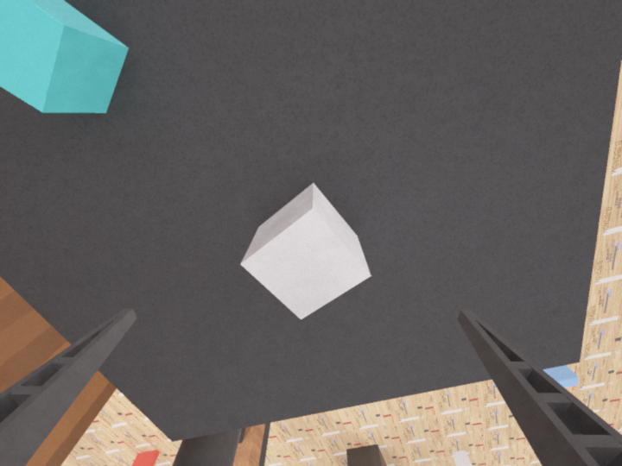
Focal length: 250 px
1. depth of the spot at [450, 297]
The camera is 24.5 centimeters from the spot at [450, 297].
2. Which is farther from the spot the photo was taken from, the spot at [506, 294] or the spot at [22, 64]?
The spot at [506, 294] is deeper.
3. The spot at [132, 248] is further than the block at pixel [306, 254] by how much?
Depth difference is 6.9 centimeters.
